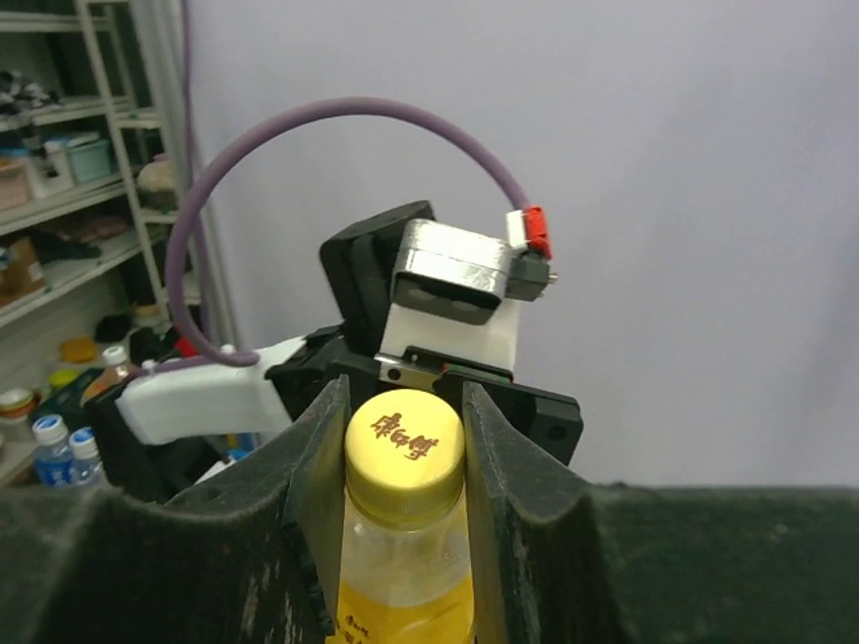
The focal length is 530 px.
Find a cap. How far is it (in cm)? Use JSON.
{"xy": [404, 435], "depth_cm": 12.2}
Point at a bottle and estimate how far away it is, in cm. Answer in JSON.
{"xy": [51, 459], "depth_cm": 67.2}
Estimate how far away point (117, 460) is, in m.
0.451
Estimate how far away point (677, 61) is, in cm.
48.6
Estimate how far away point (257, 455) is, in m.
0.095
